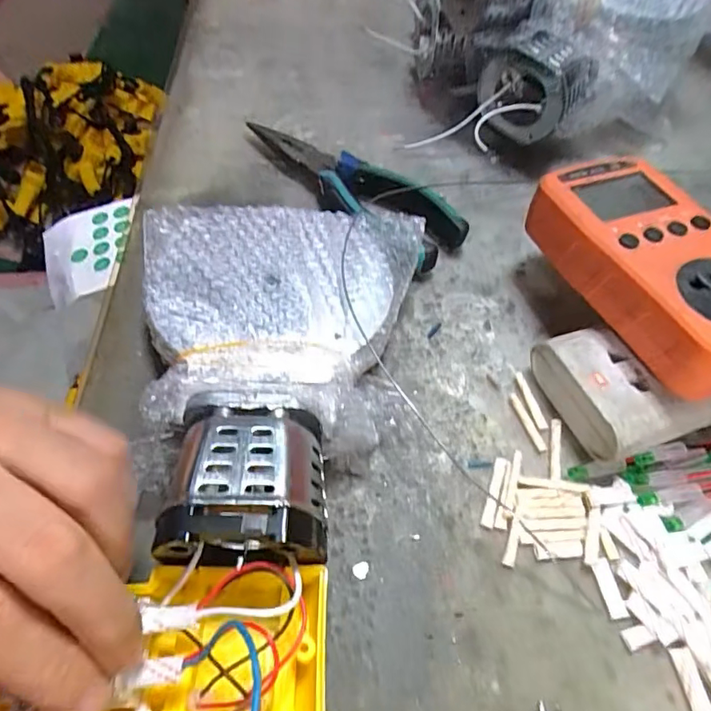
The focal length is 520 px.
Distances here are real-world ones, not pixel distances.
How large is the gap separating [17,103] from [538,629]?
1383 mm

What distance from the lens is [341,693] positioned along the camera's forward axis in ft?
0.60

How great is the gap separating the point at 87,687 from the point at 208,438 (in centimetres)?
7.6

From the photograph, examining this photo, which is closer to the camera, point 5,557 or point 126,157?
point 5,557

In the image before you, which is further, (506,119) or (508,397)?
(506,119)

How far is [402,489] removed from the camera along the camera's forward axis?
228 mm

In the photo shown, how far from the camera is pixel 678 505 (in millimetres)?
229

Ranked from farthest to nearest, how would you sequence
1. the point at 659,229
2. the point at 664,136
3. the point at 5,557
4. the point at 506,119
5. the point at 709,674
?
the point at 664,136 > the point at 506,119 > the point at 659,229 > the point at 709,674 > the point at 5,557

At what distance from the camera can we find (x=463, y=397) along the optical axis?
255mm

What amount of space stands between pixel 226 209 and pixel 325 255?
0.204 feet

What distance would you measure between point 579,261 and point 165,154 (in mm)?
265

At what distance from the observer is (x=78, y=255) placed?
29.9cm

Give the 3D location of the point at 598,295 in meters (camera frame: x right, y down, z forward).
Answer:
(0.114, -0.028, 0.247)

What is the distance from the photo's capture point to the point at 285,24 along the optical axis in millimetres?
421

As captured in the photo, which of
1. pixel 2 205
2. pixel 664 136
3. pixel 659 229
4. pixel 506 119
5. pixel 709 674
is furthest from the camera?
pixel 2 205

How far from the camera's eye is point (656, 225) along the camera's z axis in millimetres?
242

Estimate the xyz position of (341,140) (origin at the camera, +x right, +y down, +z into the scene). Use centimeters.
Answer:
(-0.9, -14.9, 36.4)

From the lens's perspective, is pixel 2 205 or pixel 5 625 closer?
pixel 5 625

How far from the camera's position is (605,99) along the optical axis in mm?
355

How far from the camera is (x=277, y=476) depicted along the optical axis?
17.8cm

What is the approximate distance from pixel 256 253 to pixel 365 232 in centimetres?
5.8

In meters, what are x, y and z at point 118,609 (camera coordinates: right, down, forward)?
(-0.063, 0.067, 0.138)
